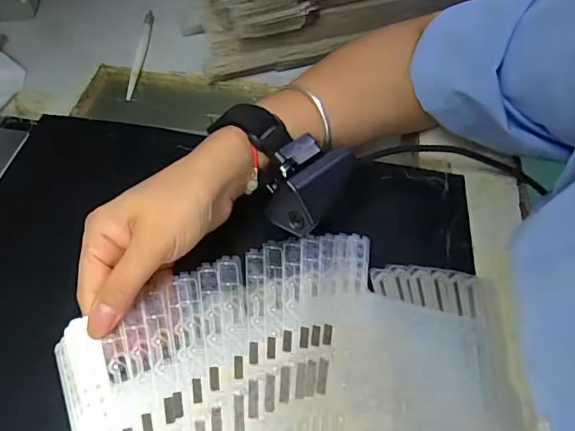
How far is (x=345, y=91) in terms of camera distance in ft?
1.101

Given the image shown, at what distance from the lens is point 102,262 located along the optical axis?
0.264 meters

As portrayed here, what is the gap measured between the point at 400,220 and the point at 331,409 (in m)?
0.148

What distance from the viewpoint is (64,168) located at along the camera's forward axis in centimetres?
39.7

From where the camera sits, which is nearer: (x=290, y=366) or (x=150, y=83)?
(x=290, y=366)

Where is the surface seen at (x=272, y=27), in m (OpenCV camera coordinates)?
(-0.013, -0.161, 0.392)

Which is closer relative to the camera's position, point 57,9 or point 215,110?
point 215,110

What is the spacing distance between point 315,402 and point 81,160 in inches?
10.85

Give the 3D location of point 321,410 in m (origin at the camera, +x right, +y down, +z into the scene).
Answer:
(0.016, 0.100, 0.266)

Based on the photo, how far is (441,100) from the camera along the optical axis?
1.104 ft

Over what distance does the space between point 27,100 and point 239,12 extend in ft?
0.712

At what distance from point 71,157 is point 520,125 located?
0.342 meters

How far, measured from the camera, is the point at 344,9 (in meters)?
0.418

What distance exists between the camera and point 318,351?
282mm

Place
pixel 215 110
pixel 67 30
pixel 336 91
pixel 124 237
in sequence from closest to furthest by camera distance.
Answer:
pixel 124 237 < pixel 336 91 < pixel 215 110 < pixel 67 30

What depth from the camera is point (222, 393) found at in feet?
0.849

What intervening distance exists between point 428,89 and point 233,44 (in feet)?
0.575

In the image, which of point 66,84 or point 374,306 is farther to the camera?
point 66,84

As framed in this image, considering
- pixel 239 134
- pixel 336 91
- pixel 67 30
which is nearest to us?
pixel 239 134

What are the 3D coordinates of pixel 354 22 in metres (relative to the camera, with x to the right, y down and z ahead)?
(0.061, -0.178, 0.431)

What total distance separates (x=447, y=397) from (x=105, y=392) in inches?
7.12

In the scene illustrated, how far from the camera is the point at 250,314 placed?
28.8 cm

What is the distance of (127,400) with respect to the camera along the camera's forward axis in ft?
0.808
